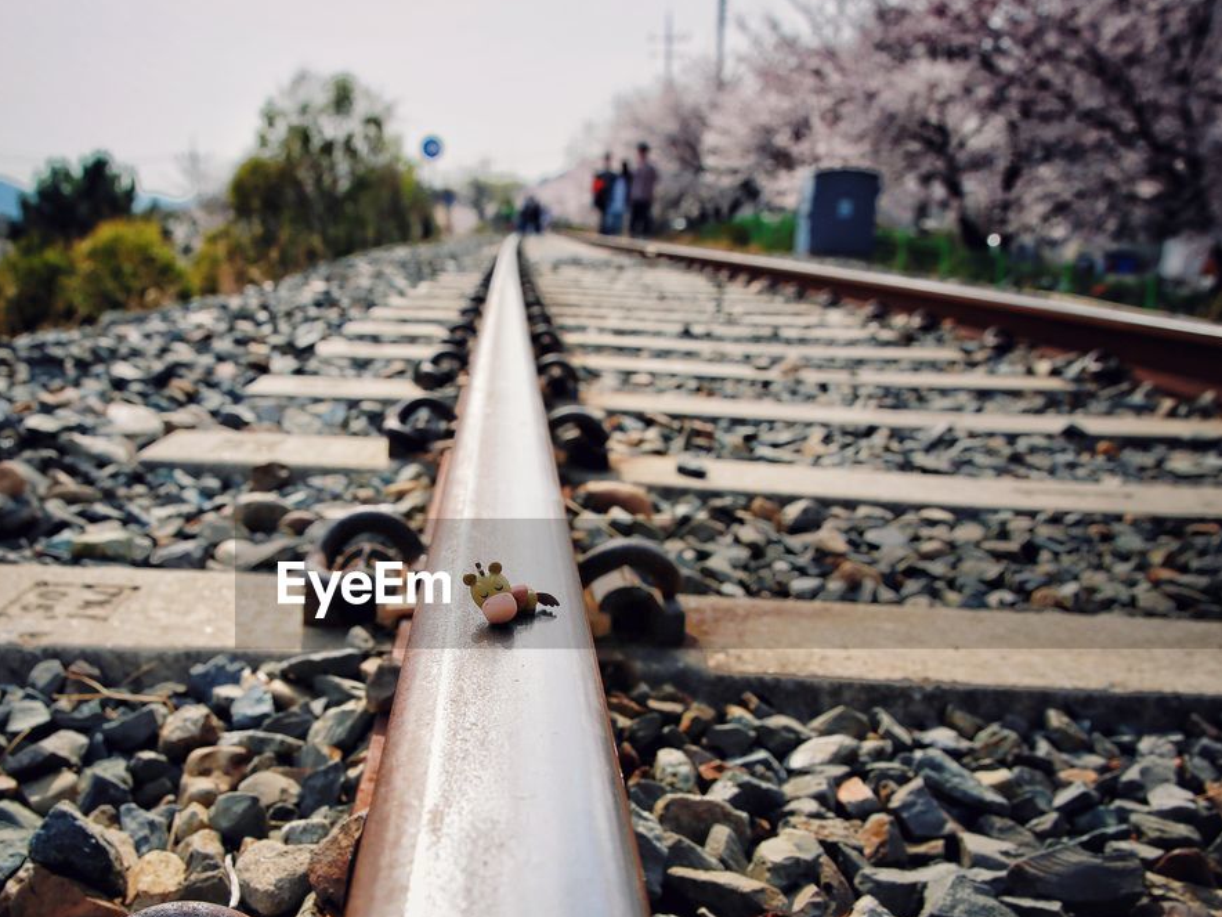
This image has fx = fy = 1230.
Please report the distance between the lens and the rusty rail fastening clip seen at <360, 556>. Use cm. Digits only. 77
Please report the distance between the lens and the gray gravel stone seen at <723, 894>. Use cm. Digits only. 53
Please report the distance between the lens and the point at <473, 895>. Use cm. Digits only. 34
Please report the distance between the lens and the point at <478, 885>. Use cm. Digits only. 34
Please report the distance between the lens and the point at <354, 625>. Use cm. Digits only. 74
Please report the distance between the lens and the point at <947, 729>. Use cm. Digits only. 68
